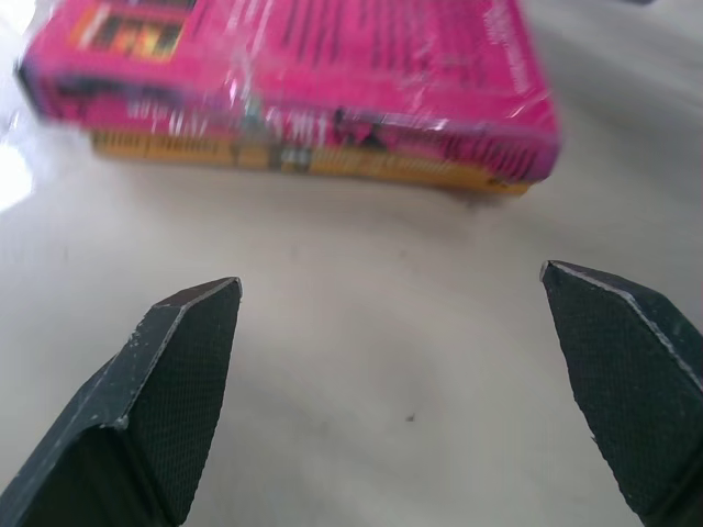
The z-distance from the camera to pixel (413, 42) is 18.7 cm.
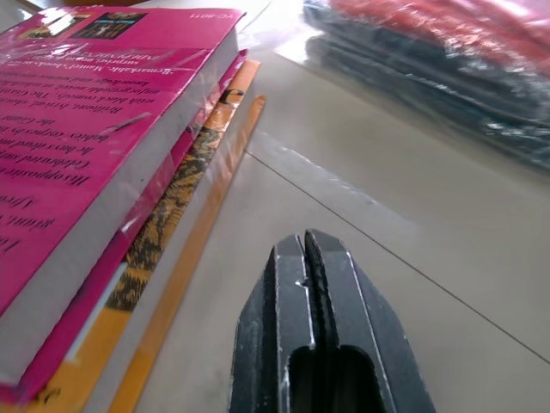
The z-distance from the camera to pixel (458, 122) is 19.6 cm.
